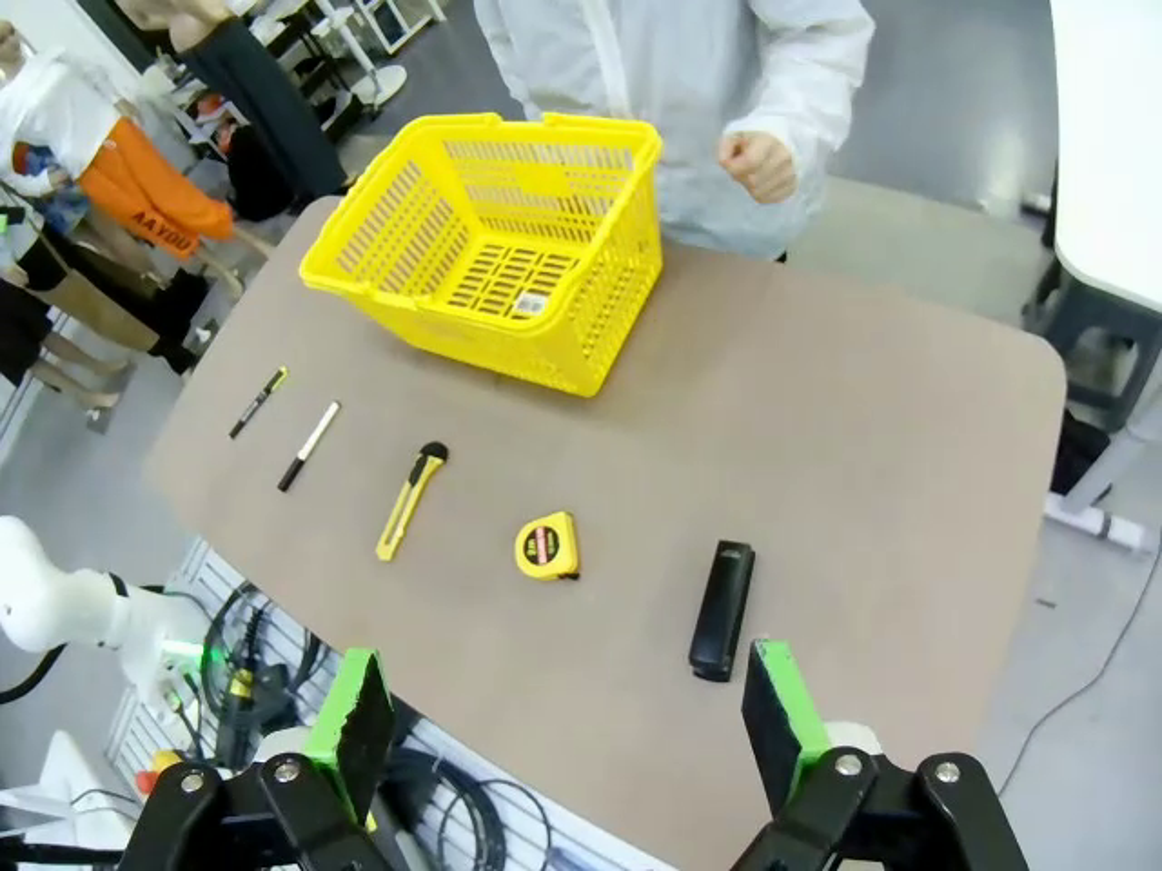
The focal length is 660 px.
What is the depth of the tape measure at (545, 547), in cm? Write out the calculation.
True span ≈ 6.2 cm
Endpoints: (543, 517), (548, 580)
Span in the image = √((548 − 543)² + (580 − 517)²) = 63 px
Distance from the camera = focal length × true span ÷ span in the image = 660 × 6.2 ÷ 63 = 65.0 cm
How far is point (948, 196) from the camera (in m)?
1.708
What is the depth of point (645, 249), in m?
0.660
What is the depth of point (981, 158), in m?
1.723
